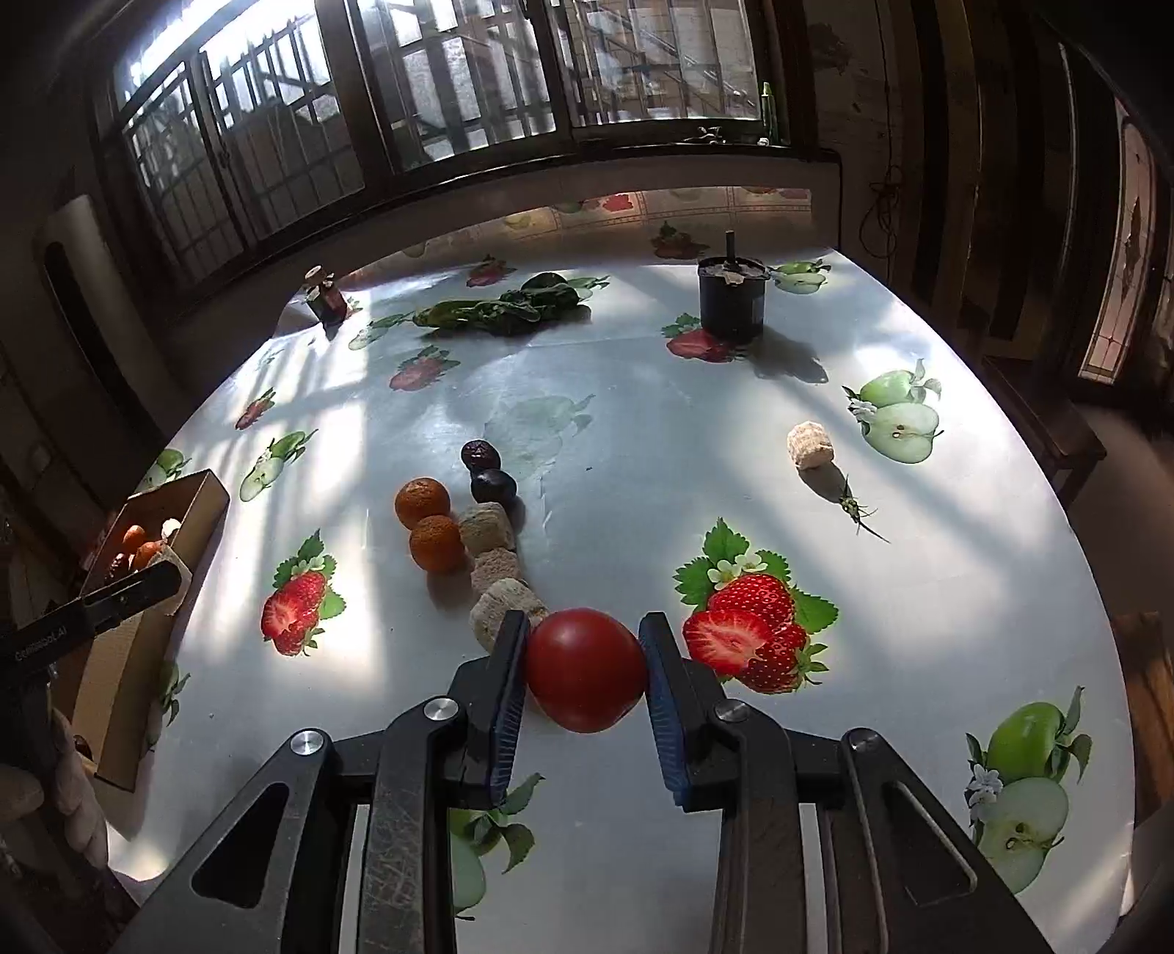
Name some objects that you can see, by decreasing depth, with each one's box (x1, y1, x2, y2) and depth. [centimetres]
1. green leafy vegetable: [412, 272, 580, 336], 41.8 cm
2. black pot: [698, 256, 769, 345], 33.3 cm
3. orange fruit: [394, 478, 451, 530], 24.8 cm
4. orange fruit: [409, 515, 465, 573], 22.5 cm

